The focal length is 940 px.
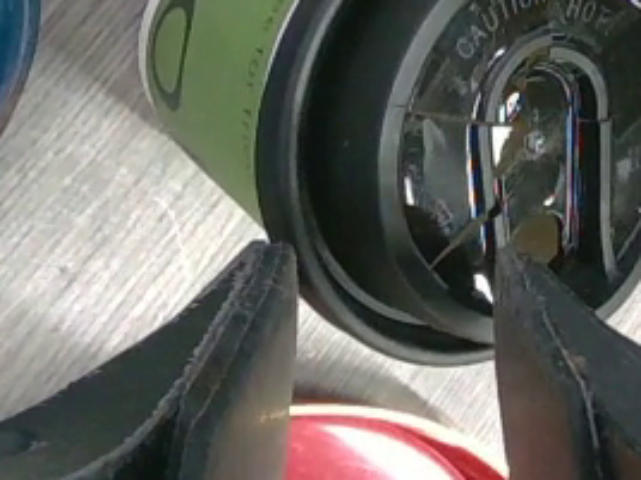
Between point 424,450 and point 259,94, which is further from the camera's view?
point 424,450

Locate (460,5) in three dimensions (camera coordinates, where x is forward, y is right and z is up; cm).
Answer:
(13.9, 2.1, 3.5)

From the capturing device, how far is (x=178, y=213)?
261mm

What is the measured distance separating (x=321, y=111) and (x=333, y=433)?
0.581 feet

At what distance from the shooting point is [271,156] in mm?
146

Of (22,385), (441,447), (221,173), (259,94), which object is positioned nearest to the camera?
(259,94)

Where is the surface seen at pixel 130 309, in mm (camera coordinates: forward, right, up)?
(263, -51, -18)

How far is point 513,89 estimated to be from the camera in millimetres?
149

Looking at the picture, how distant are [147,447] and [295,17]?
8.6 centimetres

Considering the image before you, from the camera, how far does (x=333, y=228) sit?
0.493 ft

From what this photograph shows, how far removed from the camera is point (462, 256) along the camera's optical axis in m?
0.15

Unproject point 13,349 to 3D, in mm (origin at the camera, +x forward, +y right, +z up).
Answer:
(250, -77, -27)

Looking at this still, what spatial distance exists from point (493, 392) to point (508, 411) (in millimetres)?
223

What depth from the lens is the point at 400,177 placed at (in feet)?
0.47

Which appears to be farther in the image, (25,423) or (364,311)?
(364,311)

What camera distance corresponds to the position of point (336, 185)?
0.15 meters

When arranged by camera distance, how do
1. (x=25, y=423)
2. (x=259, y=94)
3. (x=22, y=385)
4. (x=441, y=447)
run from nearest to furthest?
(x=25, y=423) → (x=259, y=94) → (x=22, y=385) → (x=441, y=447)

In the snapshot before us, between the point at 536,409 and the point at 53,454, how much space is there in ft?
0.17

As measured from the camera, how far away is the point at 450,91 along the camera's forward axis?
0.14 meters

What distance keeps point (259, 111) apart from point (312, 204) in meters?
0.02

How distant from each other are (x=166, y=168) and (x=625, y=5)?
13.9 cm

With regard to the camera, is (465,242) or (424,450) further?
(424,450)

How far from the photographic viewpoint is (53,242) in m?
0.25
